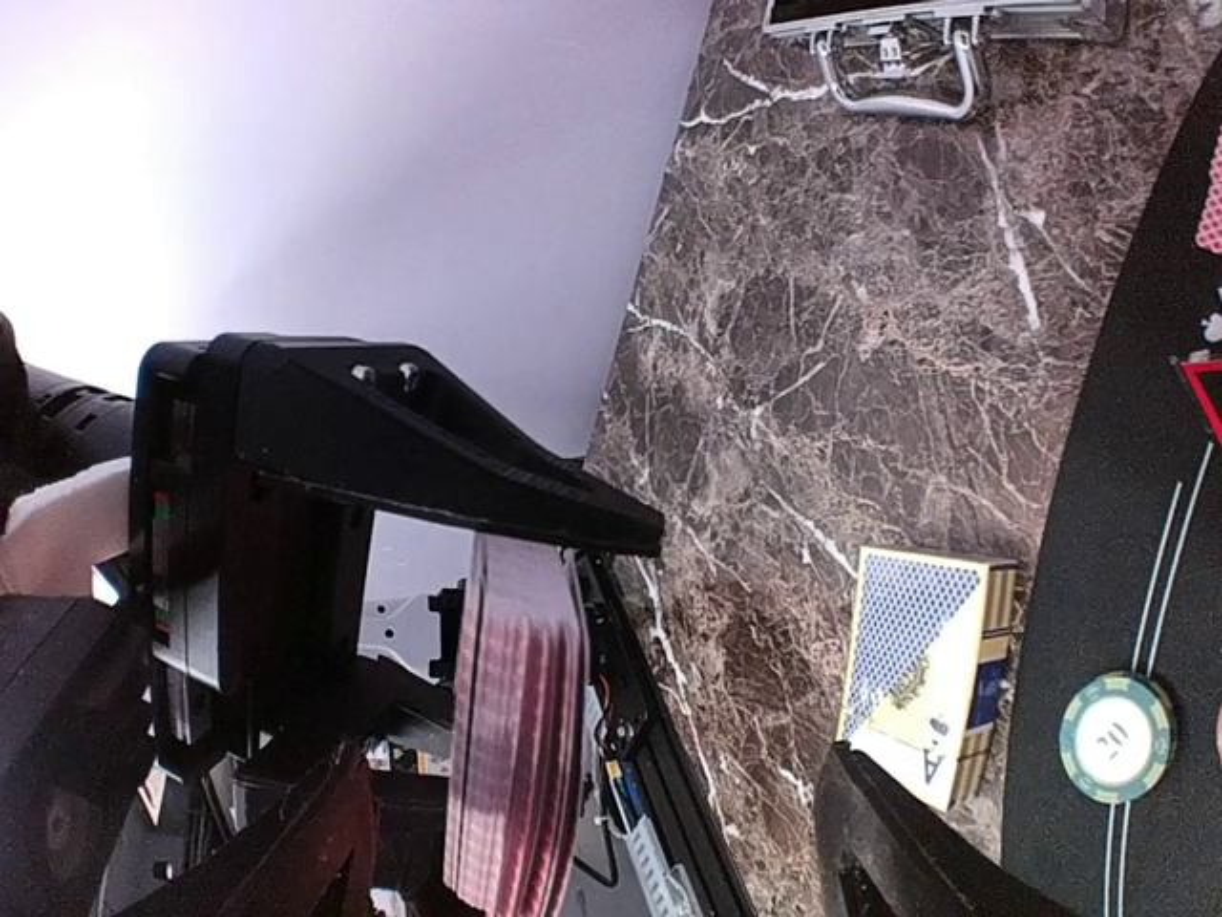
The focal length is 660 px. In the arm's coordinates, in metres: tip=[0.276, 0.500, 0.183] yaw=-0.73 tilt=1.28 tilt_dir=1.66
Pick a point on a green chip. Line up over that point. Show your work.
Green chip: at (1117, 726)
Where the gripper would land: (595, 791)
Error right in the picture ≈ 0.010 m
Error up in the picture ≈ -0.015 m (measured in the arm's xy plane; from this camera angle, the point appears above the landing spot)
Picture right, in the arm's axes = (cos(yaw), sin(yaw)) = (cos(-0.73), sin(-0.73)) = (0.745, -0.667)
Picture up, in the arm's axes = (-sin(yaw), cos(yaw)) = (0.667, 0.745)
Move = error right × picture right + error up × picture up = 0.010 × (0.745, -0.667) + (-0.015) × (0.667, 0.745) = (-0.003, -0.018) m
Target = tip + move = (0.276, 0.500) + (-0.003, -0.018) = (0.273, 0.482) m
Distance to move = √((-0.003)² + (-0.018)²) = 0.018 m
Lined up already (within 0.02 m)? 0.018 < 0.02, so yes
